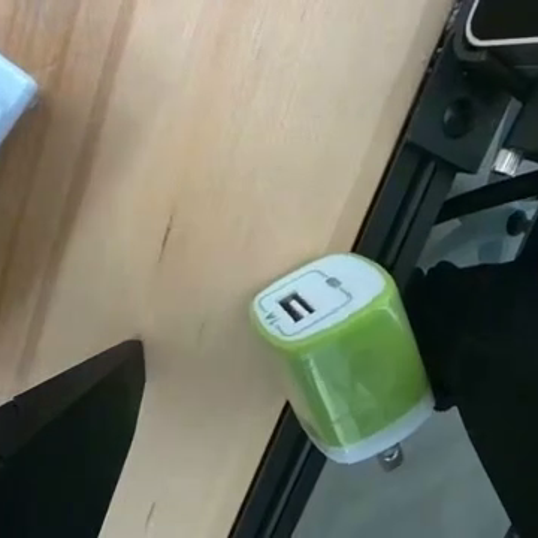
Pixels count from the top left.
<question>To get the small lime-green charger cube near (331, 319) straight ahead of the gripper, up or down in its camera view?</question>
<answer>Camera frame says up.</answer>
